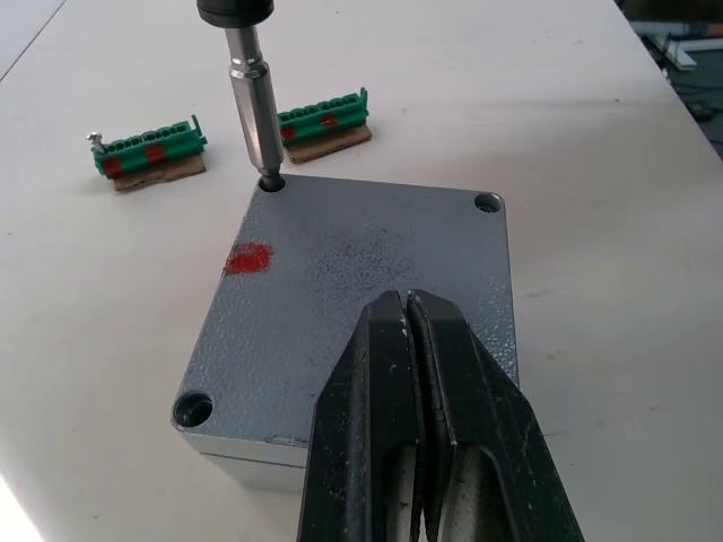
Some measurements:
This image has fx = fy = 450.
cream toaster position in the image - Cream toaster not found.
